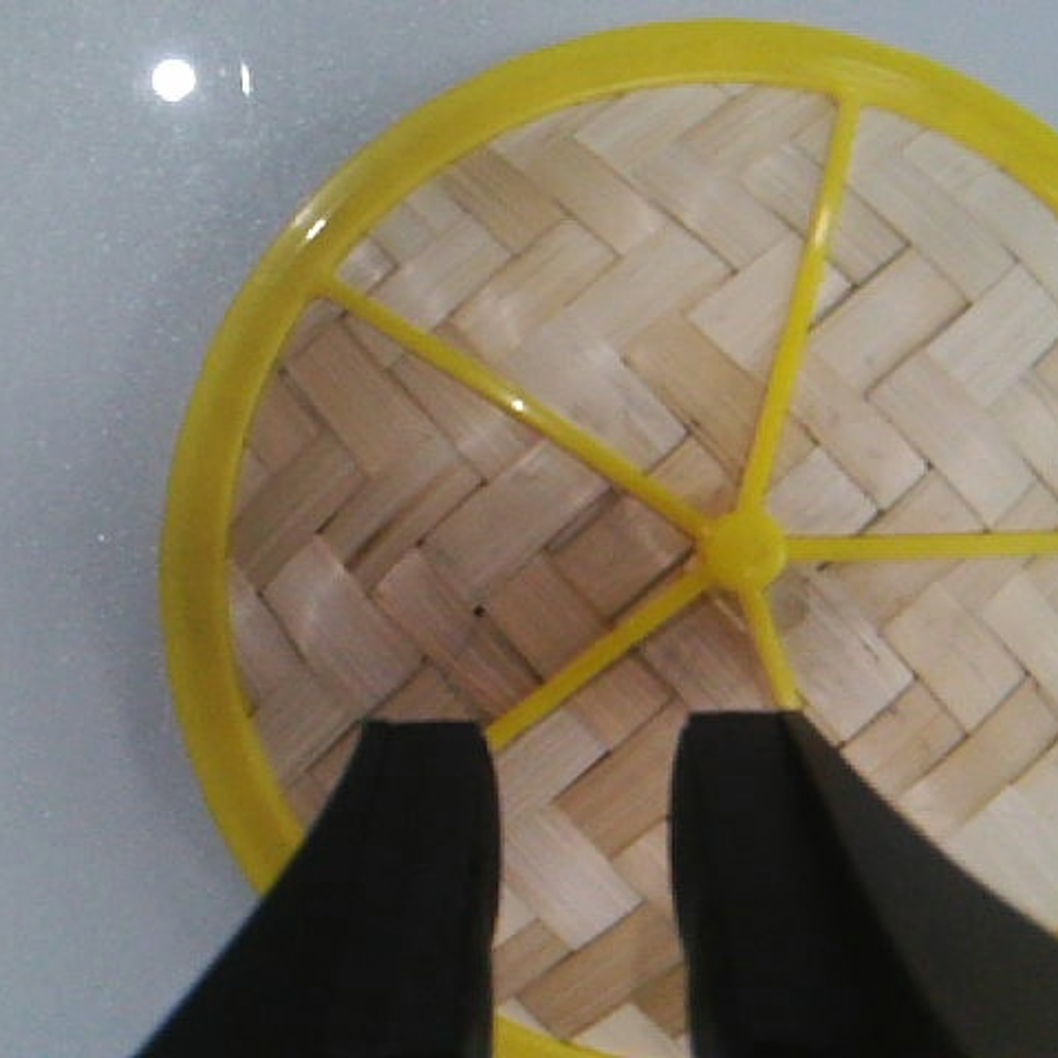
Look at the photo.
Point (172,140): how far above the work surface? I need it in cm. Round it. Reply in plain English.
Its height is 0 centimeters.

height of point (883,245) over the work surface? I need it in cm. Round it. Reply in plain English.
It's 3 centimeters up.

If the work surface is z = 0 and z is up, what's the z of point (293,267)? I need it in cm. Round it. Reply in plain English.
It's 2 centimeters up.

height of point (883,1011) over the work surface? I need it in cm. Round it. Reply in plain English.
It's 16 centimeters up.

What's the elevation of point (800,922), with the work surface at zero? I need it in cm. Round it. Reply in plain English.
It's 15 centimeters up.

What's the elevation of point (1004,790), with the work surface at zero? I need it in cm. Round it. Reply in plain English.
Its height is 3 centimeters.

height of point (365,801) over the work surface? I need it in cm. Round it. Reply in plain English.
Its height is 14 centimeters.

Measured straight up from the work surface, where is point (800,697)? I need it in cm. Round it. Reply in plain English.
Its height is 4 centimeters.

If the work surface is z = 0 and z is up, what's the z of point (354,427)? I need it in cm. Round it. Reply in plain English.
It's 3 centimeters up.

